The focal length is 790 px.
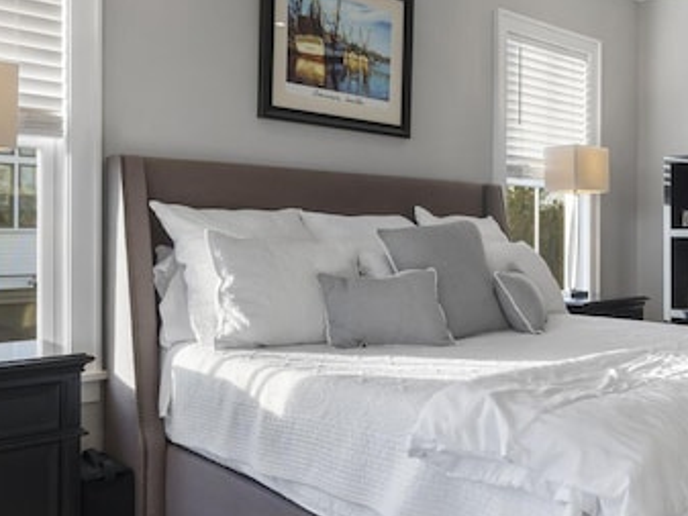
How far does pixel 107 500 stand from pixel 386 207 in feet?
5.59

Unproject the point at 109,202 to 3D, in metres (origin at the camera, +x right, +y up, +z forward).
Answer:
(-0.84, 0.20, 2.99)

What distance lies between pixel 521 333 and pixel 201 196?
1.34 m

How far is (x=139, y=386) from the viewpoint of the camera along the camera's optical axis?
9.09 ft

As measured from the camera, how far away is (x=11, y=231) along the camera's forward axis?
9.61 ft

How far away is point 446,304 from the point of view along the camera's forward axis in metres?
2.94

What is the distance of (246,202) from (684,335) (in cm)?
175

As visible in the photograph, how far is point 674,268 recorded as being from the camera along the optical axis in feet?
15.8

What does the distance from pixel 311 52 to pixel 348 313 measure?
1.40 meters

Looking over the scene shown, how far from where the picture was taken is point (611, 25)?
16.6ft

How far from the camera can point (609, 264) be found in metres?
5.15

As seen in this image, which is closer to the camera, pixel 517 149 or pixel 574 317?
pixel 574 317

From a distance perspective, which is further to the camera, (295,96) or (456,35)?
(456,35)

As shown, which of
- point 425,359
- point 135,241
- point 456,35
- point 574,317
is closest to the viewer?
point 425,359

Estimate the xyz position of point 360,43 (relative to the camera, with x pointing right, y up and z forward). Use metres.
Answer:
(0.08, 1.01, 3.69)

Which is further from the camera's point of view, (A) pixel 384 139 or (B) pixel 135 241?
(A) pixel 384 139

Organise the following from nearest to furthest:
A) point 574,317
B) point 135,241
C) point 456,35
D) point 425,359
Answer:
point 425,359 < point 135,241 < point 574,317 < point 456,35

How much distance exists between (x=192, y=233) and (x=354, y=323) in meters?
0.67

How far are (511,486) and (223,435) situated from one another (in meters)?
1.12

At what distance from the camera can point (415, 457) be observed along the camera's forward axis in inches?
65.5

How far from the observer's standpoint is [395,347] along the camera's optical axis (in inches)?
105

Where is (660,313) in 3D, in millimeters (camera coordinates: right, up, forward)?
(2161, -380, 5251)

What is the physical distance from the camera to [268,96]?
340 centimetres
